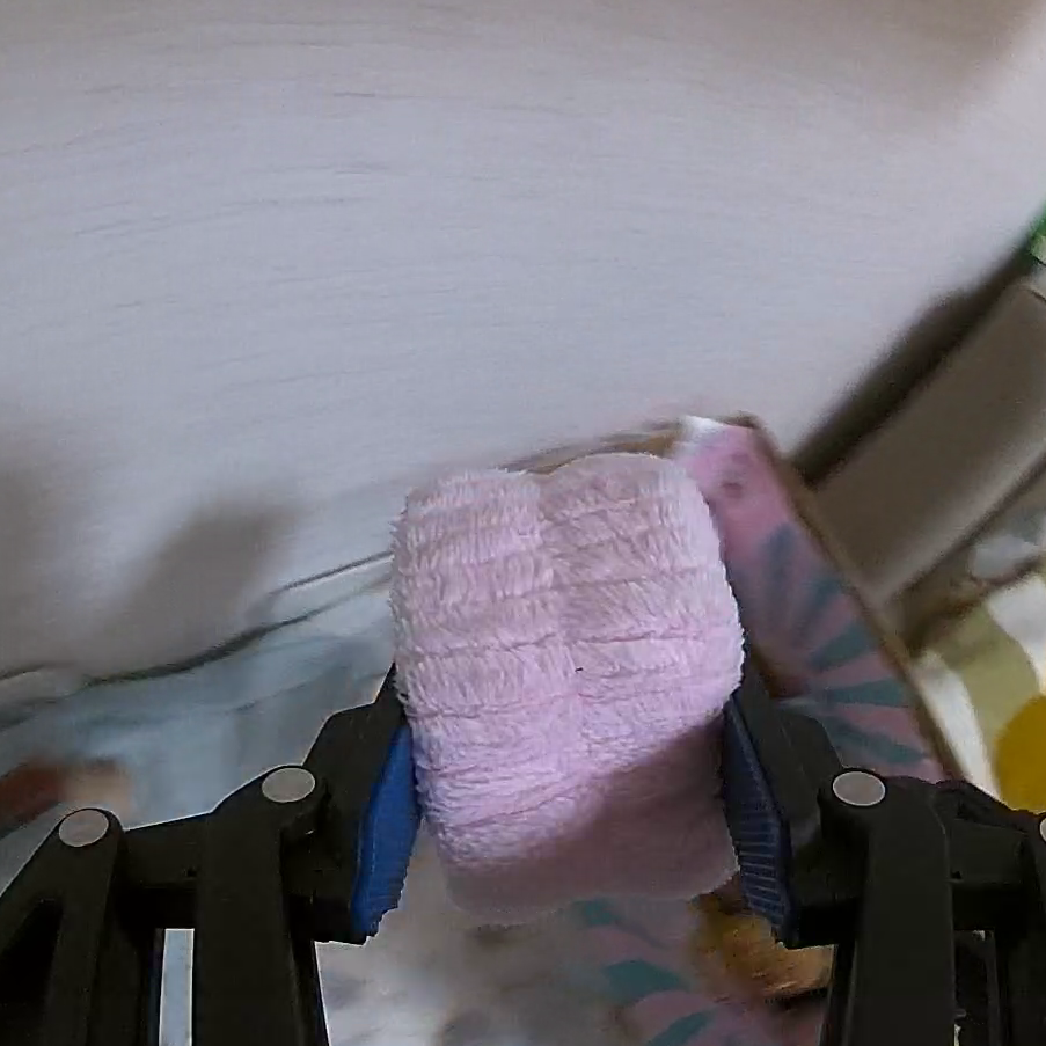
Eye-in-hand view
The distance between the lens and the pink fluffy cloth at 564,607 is 10 cm.
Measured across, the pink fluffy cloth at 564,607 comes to 5 cm.
